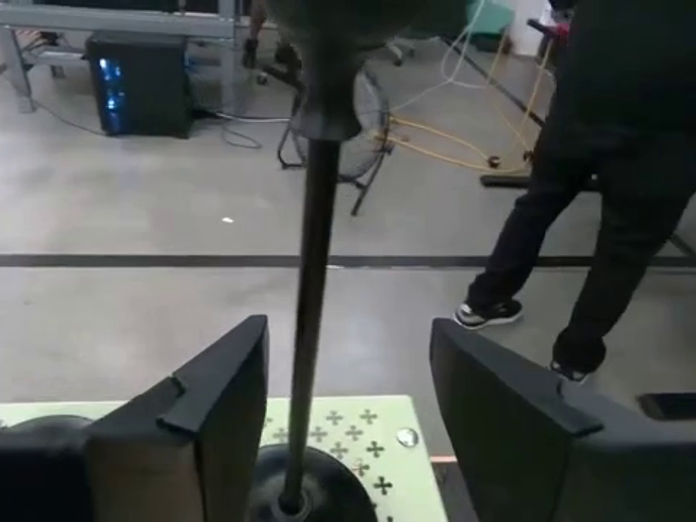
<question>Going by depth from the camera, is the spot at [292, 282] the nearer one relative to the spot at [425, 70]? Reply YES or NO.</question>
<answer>YES</answer>
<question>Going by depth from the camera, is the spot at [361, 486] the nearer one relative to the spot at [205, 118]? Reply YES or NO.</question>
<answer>YES</answer>
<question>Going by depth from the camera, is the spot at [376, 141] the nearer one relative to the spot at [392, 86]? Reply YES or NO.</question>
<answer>YES</answer>
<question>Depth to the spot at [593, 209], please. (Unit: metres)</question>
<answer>2.4</answer>
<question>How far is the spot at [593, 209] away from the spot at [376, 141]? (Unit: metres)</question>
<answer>1.2</answer>
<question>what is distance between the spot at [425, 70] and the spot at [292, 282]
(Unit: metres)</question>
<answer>2.8</answer>
